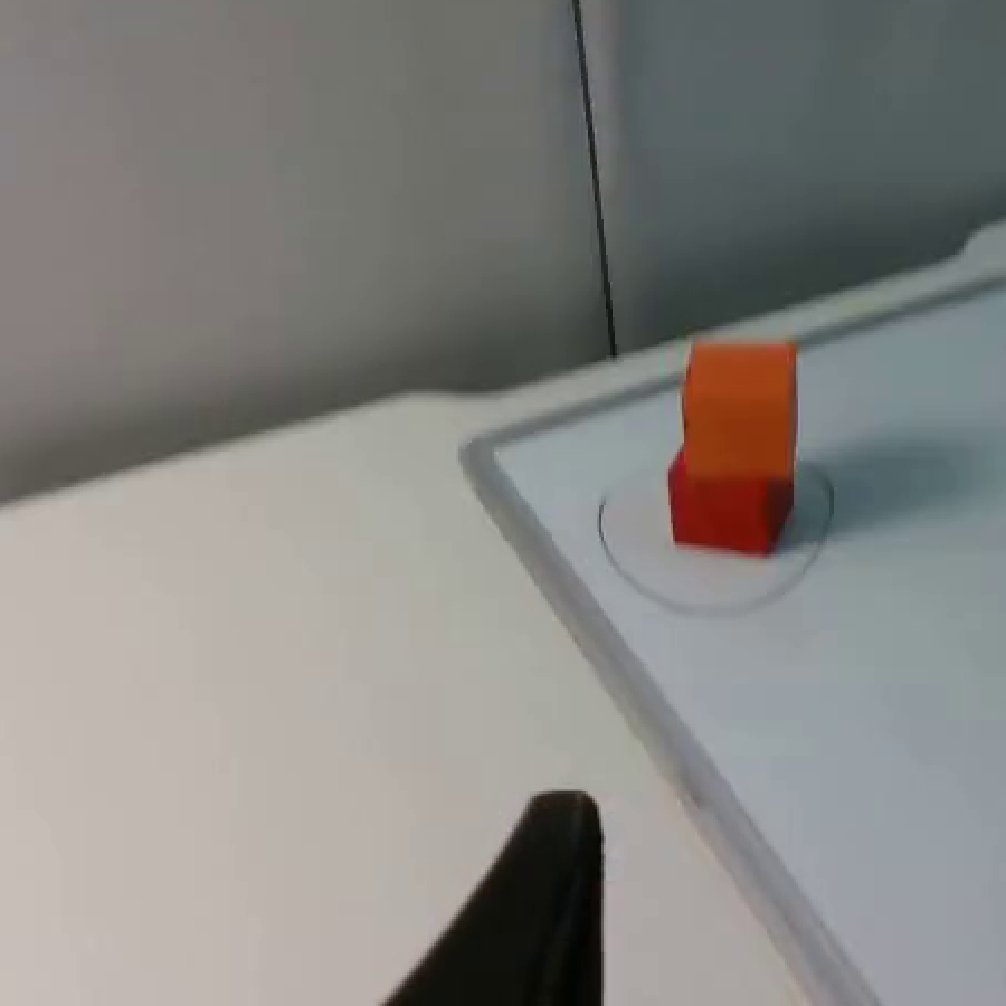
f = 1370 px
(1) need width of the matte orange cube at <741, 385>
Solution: 0.051 meters
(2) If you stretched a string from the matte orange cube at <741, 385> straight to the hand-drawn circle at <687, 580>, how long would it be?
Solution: 0.105 meters
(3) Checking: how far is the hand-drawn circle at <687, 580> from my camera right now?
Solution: 0.667 meters
